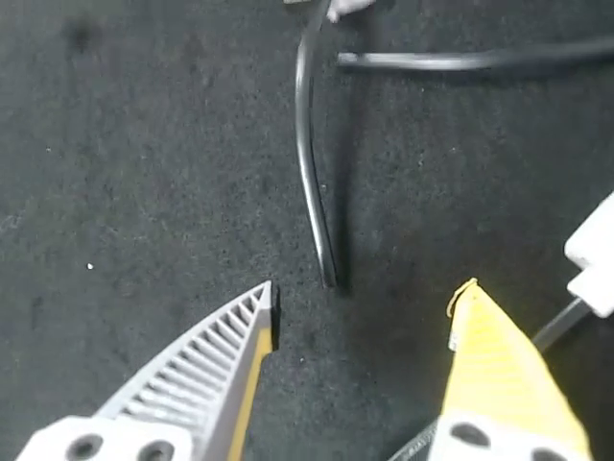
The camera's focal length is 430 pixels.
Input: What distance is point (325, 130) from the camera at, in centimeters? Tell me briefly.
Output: Along the camera's viewing axis, point (325, 130) is 16 centimeters out.
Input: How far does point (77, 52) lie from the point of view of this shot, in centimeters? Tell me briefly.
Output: The distance between the lens and point (77, 52) is 20 centimeters.
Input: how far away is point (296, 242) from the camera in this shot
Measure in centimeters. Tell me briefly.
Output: Seen from the camera, point (296, 242) lies at a depth of 16 centimeters.
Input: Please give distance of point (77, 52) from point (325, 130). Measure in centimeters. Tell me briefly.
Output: The vector from point (77, 52) to point (325, 130) has a length of 13 centimeters.
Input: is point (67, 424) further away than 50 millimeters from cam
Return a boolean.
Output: true
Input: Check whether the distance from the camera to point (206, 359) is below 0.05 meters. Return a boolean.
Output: false
